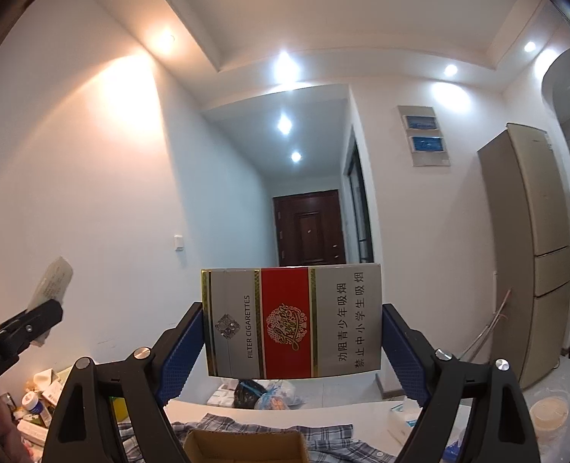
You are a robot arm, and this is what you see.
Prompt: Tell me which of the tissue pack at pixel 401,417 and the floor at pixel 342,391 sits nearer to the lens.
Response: tissue pack

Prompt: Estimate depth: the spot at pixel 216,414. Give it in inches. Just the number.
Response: 18.0

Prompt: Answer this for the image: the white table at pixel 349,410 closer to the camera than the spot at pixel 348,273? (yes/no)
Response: no

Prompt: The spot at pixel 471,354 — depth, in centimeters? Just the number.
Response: 107.2

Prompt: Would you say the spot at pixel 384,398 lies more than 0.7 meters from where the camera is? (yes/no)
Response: yes

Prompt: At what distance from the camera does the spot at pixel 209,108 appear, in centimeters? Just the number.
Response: 172.1

